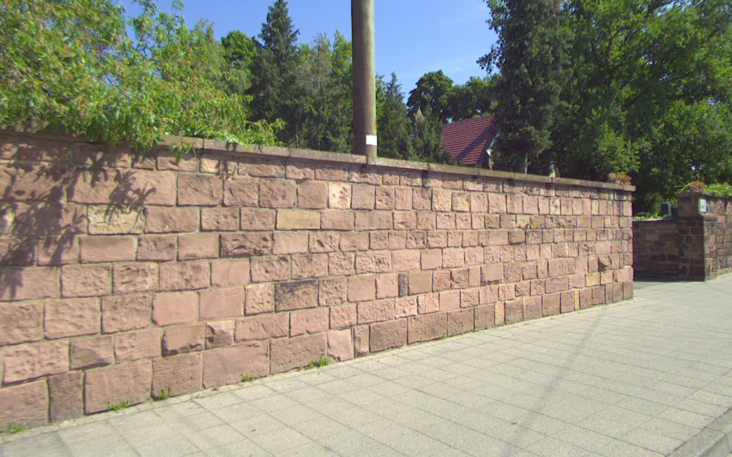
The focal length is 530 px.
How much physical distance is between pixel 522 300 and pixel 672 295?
4.78 meters

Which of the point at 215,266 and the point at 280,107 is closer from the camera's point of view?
the point at 215,266

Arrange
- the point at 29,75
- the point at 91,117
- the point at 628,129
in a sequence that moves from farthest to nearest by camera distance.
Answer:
the point at 628,129, the point at 91,117, the point at 29,75

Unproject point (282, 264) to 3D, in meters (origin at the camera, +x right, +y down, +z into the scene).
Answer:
(-0.74, 0.31, 4.71)

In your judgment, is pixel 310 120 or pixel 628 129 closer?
pixel 310 120

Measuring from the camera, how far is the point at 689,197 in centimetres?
1267

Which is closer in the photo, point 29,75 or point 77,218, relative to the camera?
point 29,75

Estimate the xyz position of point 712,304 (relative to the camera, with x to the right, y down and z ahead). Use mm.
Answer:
(5757, 1209, 8729)

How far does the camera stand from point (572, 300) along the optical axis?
26.0 ft

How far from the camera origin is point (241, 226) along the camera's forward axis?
4458 millimetres

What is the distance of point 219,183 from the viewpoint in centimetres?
432

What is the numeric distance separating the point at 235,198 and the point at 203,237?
16.6 inches

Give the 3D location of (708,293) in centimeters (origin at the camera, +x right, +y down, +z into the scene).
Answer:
(653, 120, 999)

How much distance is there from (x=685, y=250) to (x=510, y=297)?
8.30 meters

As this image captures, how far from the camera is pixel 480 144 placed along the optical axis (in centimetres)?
4834

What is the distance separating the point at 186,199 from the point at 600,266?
6.83 meters

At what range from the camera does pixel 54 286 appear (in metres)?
3.57

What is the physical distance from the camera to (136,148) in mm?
3571

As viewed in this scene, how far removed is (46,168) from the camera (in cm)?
354

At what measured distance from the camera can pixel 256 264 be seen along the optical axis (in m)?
4.54

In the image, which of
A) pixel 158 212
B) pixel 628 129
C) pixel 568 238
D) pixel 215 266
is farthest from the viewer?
pixel 628 129

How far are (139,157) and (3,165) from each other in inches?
33.4

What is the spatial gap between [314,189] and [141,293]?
1.76 m
